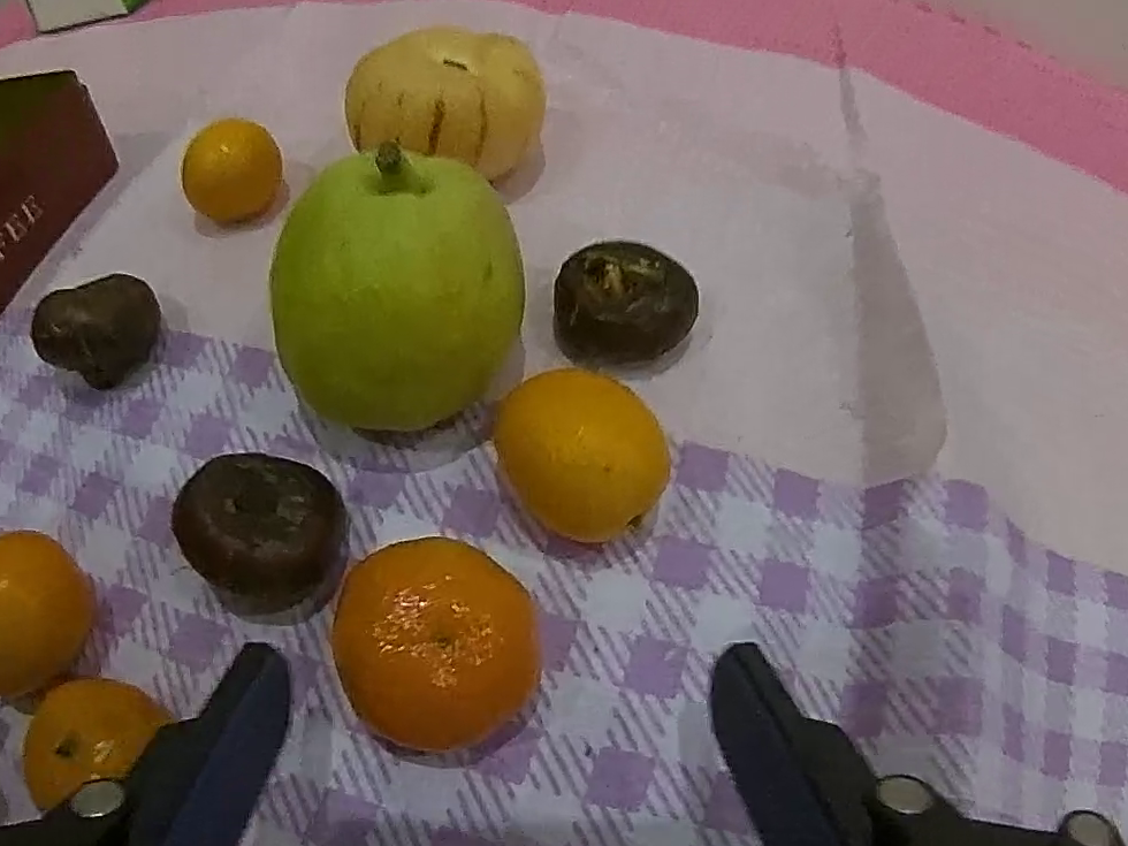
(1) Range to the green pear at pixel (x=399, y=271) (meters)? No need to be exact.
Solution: Looking through the camera, the green pear at pixel (x=399, y=271) is about 0.14 meters away.
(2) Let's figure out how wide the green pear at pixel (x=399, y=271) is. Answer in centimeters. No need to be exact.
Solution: The green pear at pixel (x=399, y=271) has a width of 6 centimeters.
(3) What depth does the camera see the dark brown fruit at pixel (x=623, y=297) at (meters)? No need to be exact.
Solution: From the viewpoint of this photo, the dark brown fruit at pixel (x=623, y=297) is 0.18 meters away.
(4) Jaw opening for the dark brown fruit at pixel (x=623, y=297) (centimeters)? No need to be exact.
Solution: To grasp the dark brown fruit at pixel (x=623, y=297), the gripper must open about 4 centimeters.
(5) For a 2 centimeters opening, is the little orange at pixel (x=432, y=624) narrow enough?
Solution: No
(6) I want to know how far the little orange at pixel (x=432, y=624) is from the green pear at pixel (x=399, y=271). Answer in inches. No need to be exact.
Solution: The straight-line distance between the little orange at pixel (x=432, y=624) and the green pear at pixel (x=399, y=271) is 3 inches.
